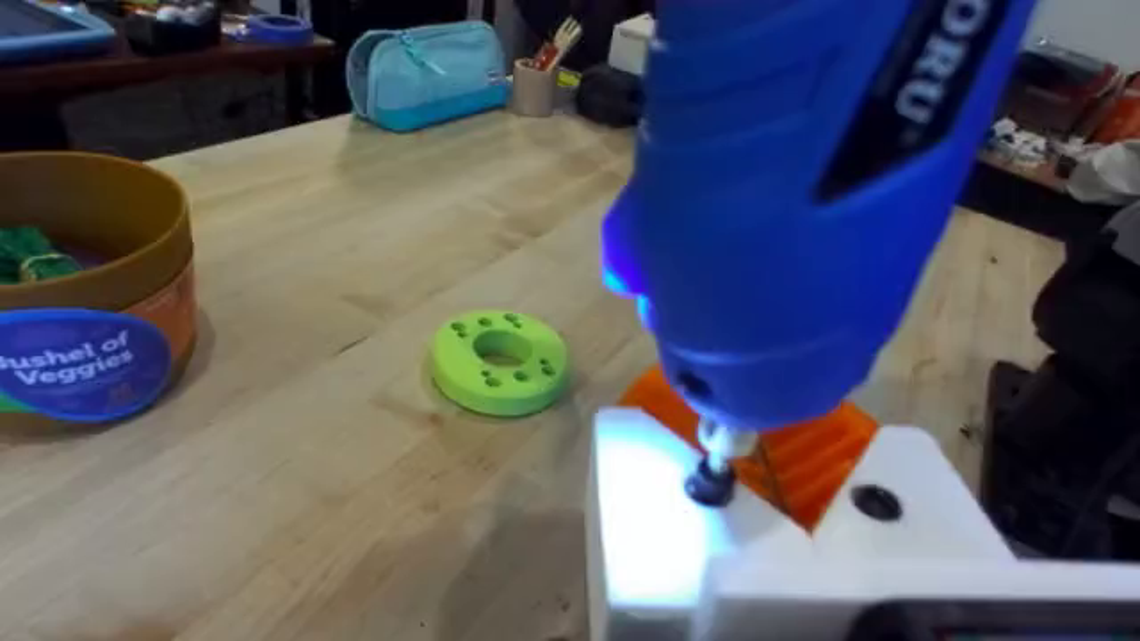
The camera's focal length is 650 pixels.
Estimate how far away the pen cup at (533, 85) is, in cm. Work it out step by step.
Physical size ~ 5.9 cm
Edges: (531, 116), (535, 68)
Apparent size = sqrt((535 - 531)**2 + (116 - 68)**2) = 48 px
Depth = focal length * physical size / apparent size = 650 * 5.9 / 48 = 79.9 cm
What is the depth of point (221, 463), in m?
0.334
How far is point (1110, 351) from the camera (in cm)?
34.9
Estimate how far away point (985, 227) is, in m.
0.794
